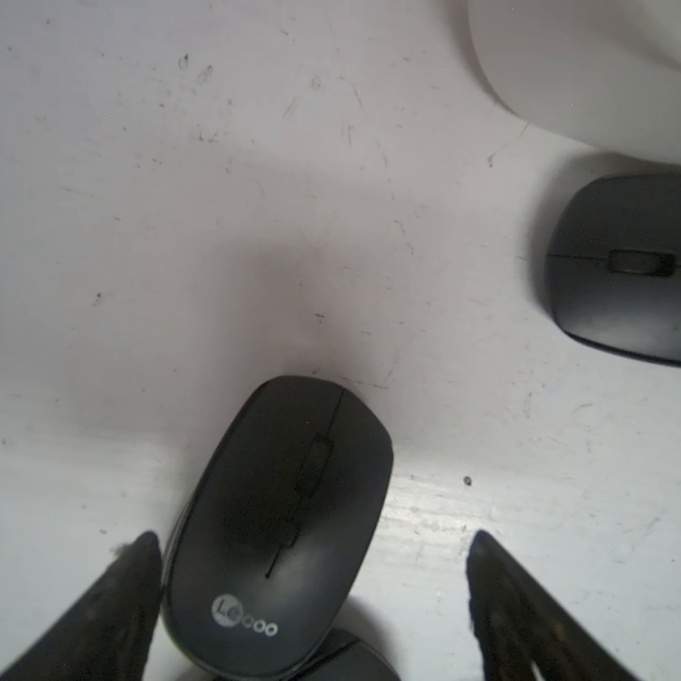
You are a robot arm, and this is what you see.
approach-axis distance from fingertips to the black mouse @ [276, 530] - 14 millimeters
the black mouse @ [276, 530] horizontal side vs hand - left
